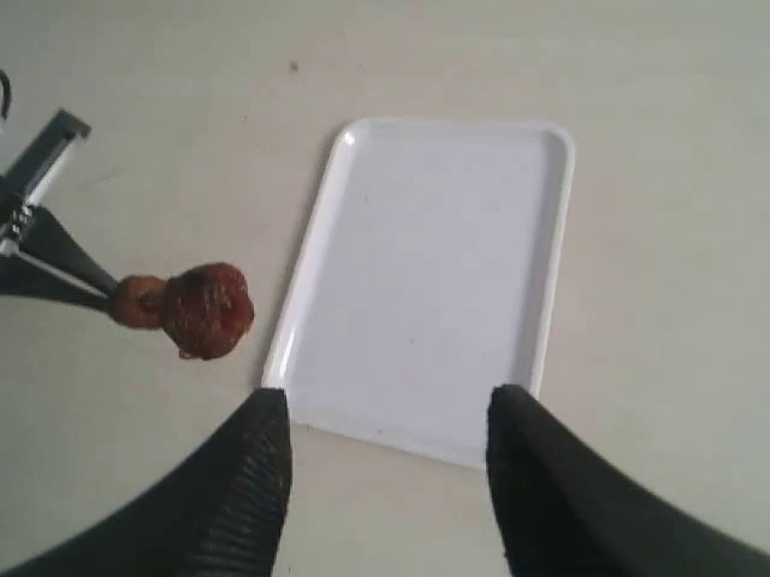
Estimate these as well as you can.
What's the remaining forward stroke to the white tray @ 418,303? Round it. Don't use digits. thirty centimetres
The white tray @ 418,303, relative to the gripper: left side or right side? right
